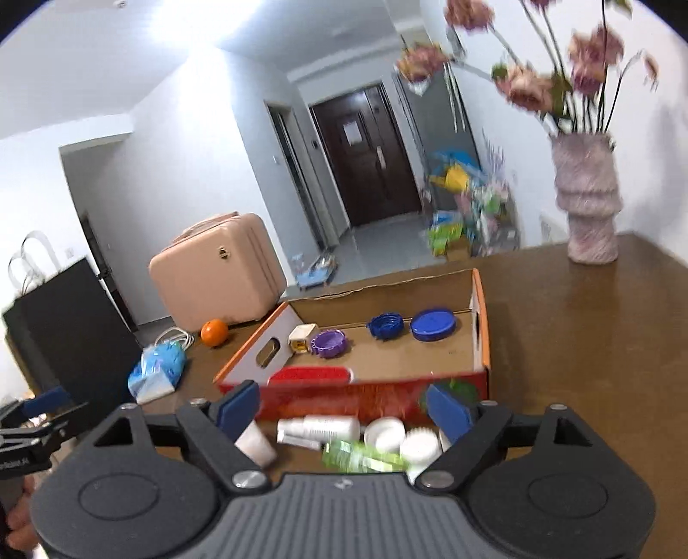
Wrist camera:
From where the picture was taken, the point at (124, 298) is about 3.80 m away.
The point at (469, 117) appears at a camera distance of 2.26 m.
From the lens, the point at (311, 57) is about 3.31 m away.
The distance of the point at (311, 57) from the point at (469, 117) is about 2.56 m.
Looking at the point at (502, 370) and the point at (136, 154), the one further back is the point at (136, 154).
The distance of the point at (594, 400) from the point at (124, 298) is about 4.94 m.
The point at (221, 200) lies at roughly 2.80 m from the camera.
